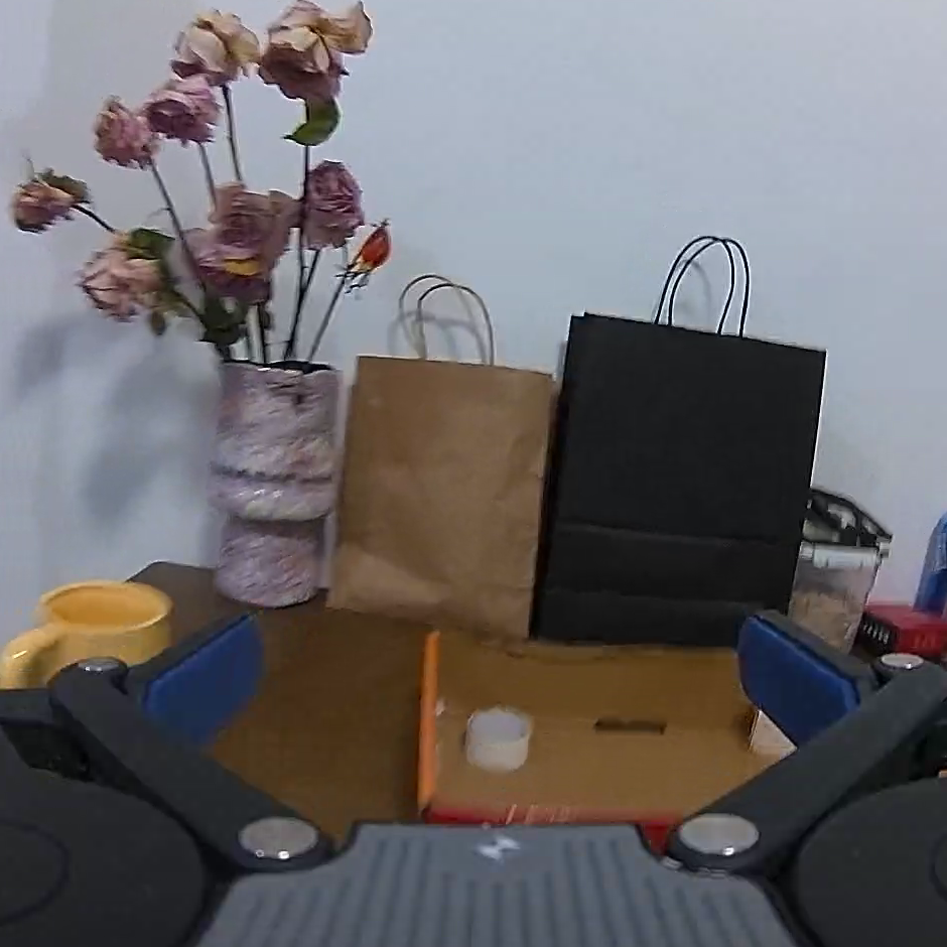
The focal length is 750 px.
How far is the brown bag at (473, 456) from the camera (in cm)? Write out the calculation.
Real size ≈ 21.0 cm
Edges: (345, 442), (545, 464)
Size in pixels = √((545 − 345)² + (464 − 442)²) = 201 px
Depth = focal length × real size ÷ size in pixels = 750 × 21.0 ÷ 201 = 78.4 cm
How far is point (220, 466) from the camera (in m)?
0.699
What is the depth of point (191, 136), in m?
0.554
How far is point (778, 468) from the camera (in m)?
0.708
